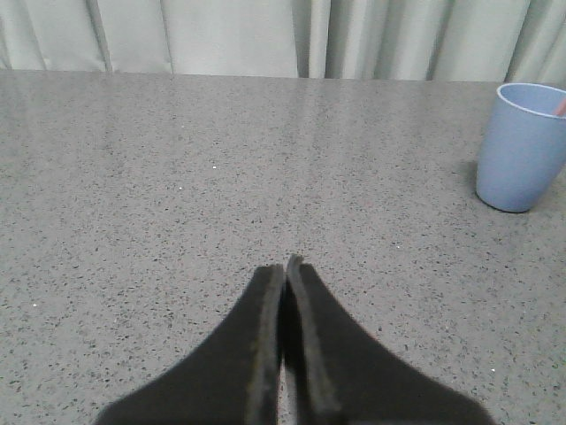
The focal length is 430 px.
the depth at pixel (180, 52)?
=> Approx. 0.663 m.
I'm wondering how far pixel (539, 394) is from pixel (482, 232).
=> Approx. 0.156 m.
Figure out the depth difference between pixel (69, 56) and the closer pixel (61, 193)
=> Approx. 0.238 m.
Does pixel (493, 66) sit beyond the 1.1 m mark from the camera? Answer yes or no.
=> No.
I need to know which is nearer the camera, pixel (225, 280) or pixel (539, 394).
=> Pixel (539, 394).
